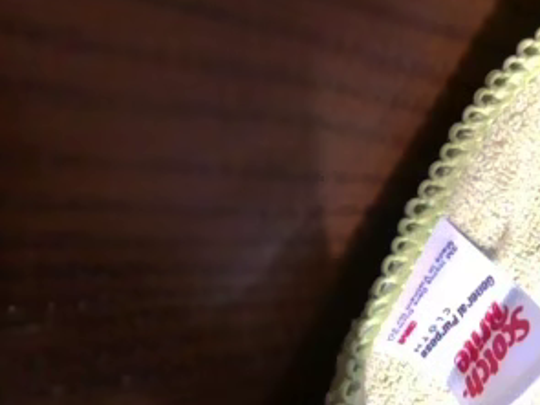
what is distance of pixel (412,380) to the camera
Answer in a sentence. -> That's 107 millimeters.
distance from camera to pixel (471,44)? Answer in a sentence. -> Pixel (471,44) sits about 81 millimeters away.
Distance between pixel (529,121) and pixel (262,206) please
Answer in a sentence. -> My estimate is 52 millimeters.
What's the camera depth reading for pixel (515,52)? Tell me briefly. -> Estimated at 87 millimeters.
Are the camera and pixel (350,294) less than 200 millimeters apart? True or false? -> True.
